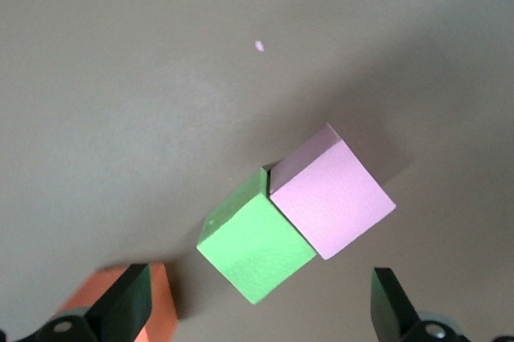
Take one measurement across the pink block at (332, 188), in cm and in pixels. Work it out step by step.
Actual size ≈ 5.9 cm
Edges: (291, 222), (362, 165)
Apparent size = √((362 − 291)² + (222 − 165)²) = 91 px
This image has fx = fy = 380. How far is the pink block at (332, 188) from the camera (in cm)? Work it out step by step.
Depth = focal length × actual size / apparent size = 380 × 5.9 / 91 = 24.6 cm
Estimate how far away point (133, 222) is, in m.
0.311
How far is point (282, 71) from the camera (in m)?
0.290
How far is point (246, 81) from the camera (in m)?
0.291
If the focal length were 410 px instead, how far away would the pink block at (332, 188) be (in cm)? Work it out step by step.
Depth = focal length × actual size / apparent size = 410 × 5.9 / 91 = 26.6 cm
